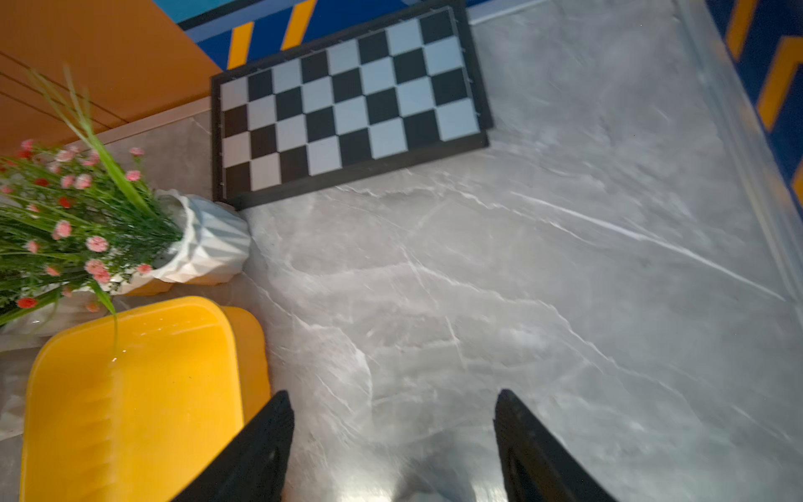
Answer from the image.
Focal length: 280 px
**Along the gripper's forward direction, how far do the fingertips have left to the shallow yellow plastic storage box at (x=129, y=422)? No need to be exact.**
around 6 inches

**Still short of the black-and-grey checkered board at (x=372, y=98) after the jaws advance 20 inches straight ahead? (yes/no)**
no

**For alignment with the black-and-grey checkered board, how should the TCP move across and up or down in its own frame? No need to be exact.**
left by 1 inch, up by 3 inches

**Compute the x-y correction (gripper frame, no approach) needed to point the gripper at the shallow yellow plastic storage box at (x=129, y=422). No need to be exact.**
left by 13 inches, then down by 10 inches

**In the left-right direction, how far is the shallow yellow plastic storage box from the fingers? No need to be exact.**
left by 13 inches

